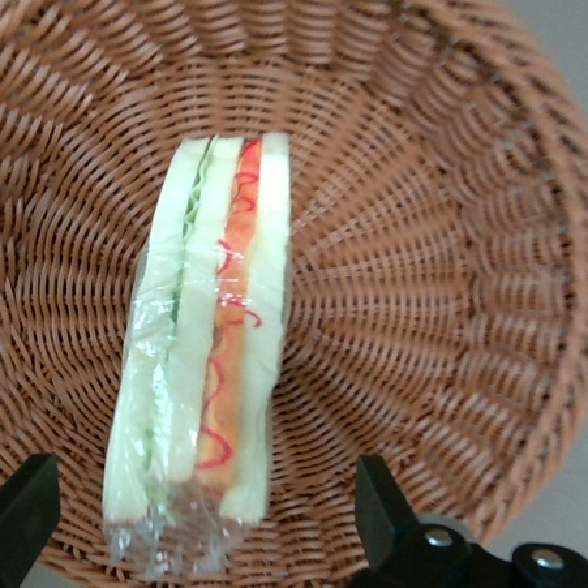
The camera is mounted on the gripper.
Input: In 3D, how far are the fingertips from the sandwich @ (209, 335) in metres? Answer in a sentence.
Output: The separation between the fingertips and the sandwich @ (209, 335) measures 0.042 meters.
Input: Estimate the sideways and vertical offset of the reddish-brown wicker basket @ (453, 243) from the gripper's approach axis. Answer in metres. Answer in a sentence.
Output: In the tool frame, pointing the fingers straight at the reddish-brown wicker basket @ (453, 243) calls for a shift of 0.108 meters right and 0.067 meters up.
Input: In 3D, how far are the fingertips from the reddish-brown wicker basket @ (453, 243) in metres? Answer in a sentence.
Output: The separation between the fingertips and the reddish-brown wicker basket @ (453, 243) measures 0.151 meters.
